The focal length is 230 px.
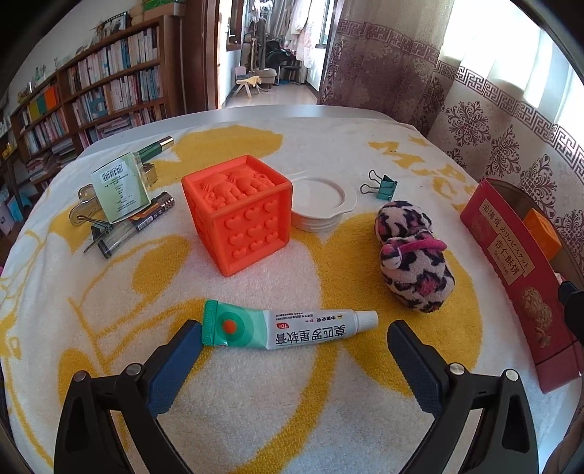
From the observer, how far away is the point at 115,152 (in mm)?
262

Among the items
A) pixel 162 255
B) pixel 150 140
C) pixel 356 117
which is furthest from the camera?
pixel 356 117

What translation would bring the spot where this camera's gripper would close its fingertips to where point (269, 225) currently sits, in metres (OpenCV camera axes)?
(-0.016, -0.054, 0.006)

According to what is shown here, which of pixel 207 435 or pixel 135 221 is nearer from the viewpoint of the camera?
pixel 207 435

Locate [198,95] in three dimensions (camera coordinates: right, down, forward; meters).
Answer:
(-0.592, -0.991, 1.017)

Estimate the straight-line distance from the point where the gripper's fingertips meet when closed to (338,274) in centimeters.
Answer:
4.2

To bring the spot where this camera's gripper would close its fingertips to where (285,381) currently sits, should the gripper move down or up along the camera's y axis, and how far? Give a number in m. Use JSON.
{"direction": "down", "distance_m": 0.030}

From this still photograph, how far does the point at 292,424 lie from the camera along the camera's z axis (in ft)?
0.295

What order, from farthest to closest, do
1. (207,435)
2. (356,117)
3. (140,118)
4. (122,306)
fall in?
1. (140,118)
2. (356,117)
3. (122,306)
4. (207,435)

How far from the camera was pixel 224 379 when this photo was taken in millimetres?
101

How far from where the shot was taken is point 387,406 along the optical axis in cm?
9.6

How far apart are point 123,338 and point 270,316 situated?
9.7cm

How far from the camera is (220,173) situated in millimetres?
132

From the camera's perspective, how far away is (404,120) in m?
0.474

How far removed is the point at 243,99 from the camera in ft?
8.477

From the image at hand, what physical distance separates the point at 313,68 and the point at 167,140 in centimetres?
389.3

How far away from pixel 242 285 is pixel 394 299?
0.101 m

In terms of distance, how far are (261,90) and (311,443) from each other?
400.9 cm

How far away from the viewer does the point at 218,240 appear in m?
0.116

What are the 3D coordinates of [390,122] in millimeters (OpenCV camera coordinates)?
(212, -302, 406)

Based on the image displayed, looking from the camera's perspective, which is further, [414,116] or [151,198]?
[414,116]

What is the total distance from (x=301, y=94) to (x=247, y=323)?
12.794 feet

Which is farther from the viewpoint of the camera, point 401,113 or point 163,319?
point 401,113

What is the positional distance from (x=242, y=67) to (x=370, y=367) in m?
3.905

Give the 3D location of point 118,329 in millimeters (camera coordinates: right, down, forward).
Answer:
(-115, 47, 106)

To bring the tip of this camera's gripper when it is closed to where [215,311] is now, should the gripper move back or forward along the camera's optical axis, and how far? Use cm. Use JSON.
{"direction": "back", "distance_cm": 1.9}

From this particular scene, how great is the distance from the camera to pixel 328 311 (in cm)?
12.1
